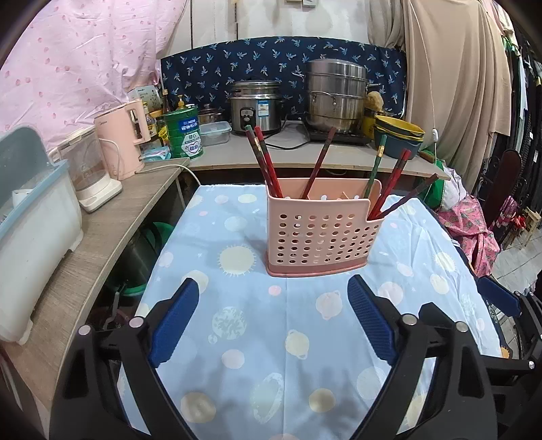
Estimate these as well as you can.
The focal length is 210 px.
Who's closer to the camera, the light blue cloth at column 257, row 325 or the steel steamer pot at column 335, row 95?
the light blue cloth

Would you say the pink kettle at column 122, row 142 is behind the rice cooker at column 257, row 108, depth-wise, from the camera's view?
no

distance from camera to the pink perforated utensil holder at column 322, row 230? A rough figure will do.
28 centimetres

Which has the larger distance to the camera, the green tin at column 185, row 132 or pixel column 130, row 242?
the green tin at column 185, row 132

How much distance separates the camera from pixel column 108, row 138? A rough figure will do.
46 centimetres

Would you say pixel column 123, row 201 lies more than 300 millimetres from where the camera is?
yes

